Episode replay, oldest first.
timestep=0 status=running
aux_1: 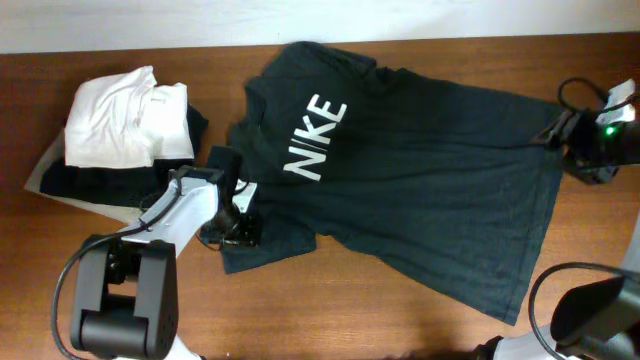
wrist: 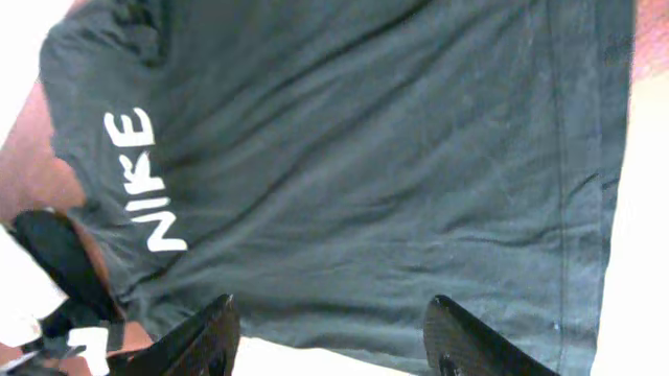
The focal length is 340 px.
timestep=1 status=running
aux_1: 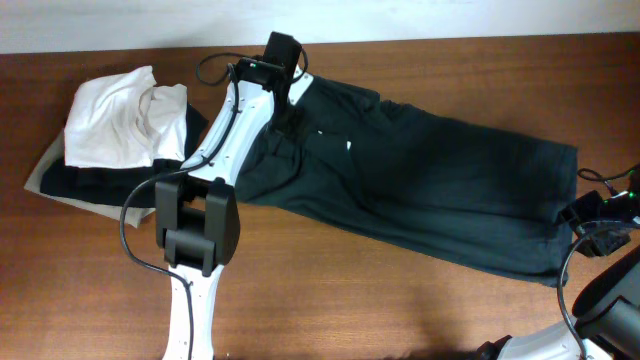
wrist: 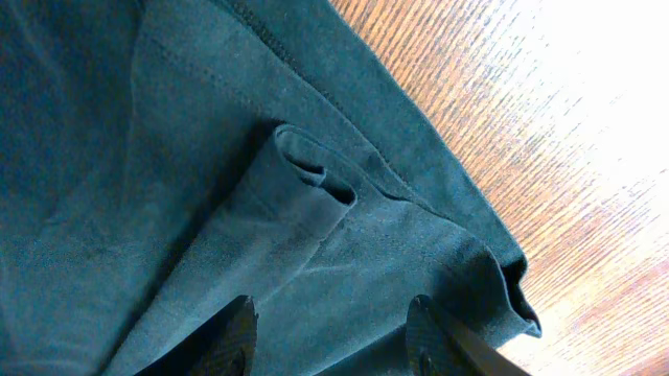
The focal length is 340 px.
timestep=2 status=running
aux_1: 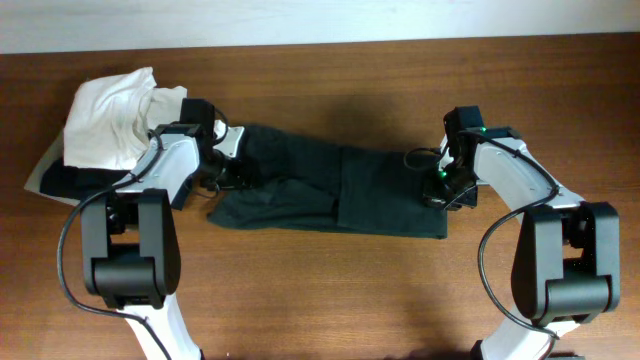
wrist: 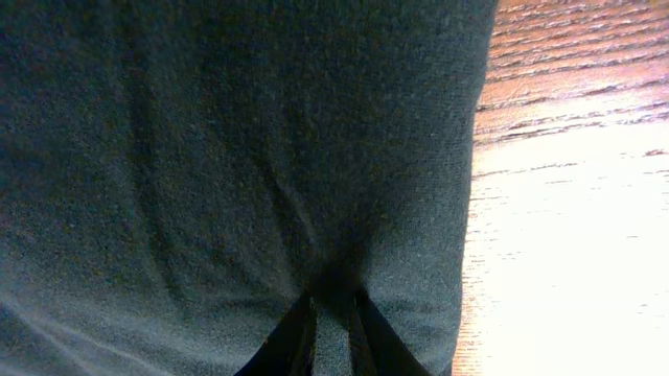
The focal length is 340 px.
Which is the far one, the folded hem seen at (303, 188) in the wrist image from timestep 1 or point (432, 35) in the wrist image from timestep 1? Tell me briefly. The folded hem seen at (303, 188) in the wrist image from timestep 1 lies farther out.
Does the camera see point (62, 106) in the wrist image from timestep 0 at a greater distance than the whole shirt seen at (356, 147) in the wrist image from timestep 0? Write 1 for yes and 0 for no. 1
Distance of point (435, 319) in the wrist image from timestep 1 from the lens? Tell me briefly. Point (435, 319) in the wrist image from timestep 1 sits about 0.075 m away.
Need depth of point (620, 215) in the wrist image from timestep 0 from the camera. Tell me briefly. It's about 0.247 m away.
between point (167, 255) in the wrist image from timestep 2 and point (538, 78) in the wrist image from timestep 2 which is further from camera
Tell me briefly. Point (167, 255) in the wrist image from timestep 2, I'd say.
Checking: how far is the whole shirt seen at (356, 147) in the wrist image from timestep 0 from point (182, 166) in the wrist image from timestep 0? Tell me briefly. Around 0.249 m, point to point.
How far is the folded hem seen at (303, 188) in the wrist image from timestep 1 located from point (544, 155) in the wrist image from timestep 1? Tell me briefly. ~0.092 m
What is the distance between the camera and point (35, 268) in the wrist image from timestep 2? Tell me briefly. Around 0.135 m.
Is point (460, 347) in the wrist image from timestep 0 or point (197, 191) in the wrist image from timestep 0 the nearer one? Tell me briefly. Point (460, 347) in the wrist image from timestep 0 sits closer.
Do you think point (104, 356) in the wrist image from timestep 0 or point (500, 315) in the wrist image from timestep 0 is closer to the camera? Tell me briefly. Point (500, 315) in the wrist image from timestep 0 is the nearer one.
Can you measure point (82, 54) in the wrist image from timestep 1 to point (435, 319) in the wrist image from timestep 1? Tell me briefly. The distance is about 0.146 m.
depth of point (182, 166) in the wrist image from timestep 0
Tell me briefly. It's about 0.444 m away.
